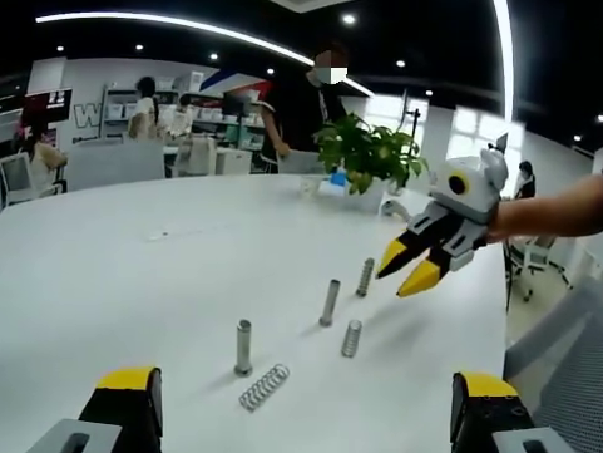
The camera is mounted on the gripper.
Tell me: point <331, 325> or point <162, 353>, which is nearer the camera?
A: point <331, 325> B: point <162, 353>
B
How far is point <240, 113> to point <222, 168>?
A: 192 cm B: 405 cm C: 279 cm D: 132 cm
D
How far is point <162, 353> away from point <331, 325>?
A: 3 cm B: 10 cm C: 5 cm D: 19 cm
D
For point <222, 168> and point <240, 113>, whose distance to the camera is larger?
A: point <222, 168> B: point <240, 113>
B
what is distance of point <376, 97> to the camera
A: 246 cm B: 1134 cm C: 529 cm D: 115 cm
C
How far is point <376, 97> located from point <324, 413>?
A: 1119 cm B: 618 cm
B
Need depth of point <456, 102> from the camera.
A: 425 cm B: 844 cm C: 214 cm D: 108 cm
A
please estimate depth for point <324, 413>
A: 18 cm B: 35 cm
A
